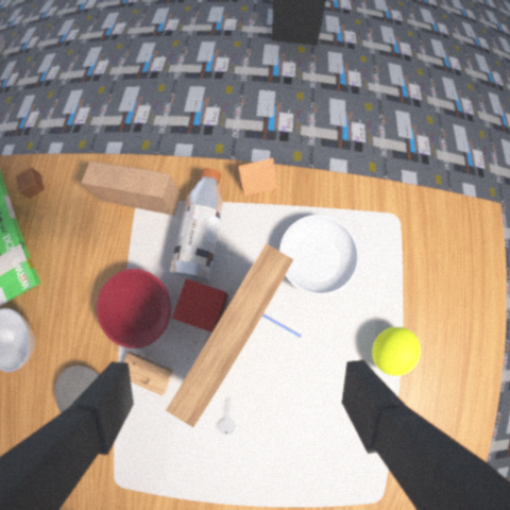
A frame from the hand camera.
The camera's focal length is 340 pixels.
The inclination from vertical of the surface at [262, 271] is 90 degrees.
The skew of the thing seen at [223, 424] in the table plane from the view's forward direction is 8 degrees.
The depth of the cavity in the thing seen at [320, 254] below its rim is 23 mm.
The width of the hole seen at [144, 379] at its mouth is 13 mm.
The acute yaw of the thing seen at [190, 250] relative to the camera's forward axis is 6 degrees.
